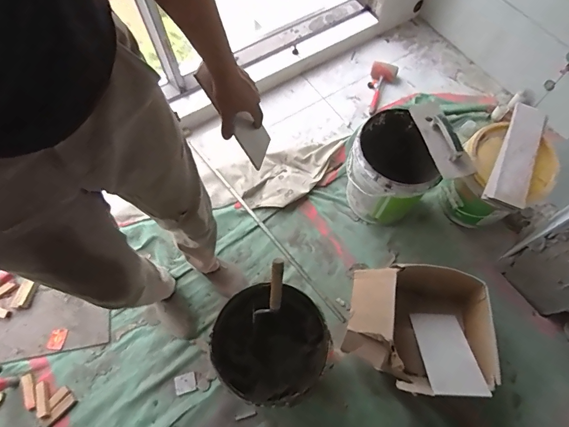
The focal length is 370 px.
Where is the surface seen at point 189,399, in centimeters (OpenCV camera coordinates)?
(-31.3, 61.4, 122.5)

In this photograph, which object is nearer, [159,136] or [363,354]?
[159,136]

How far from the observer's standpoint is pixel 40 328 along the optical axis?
1.35 metres

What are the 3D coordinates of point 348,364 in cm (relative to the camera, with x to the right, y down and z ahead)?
(21.8, 50.8, 122.9)

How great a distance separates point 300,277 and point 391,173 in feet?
1.72

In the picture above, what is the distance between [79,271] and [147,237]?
73.3 centimetres

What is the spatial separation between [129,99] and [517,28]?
1803 mm

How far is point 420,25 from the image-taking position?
1.98m

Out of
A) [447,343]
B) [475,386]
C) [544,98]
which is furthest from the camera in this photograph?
[544,98]

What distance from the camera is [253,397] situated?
92.4cm

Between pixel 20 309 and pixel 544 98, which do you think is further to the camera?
pixel 544 98

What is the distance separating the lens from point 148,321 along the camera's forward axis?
4.355ft

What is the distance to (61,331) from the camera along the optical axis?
4.422 ft

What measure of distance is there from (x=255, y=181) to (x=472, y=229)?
90.9 cm

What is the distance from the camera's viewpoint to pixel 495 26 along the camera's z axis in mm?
1724

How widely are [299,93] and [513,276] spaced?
1.23 m

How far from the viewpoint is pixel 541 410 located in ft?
4.01

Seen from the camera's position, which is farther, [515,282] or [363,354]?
[515,282]

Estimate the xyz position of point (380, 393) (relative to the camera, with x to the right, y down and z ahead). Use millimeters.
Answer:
(327, 609, 1229)

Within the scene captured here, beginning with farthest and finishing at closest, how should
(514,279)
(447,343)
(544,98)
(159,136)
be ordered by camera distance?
(544,98), (514,279), (447,343), (159,136)

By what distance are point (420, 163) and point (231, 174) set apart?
78.0 cm

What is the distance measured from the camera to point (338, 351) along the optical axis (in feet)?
3.92

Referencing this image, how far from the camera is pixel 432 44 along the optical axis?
6.453 feet
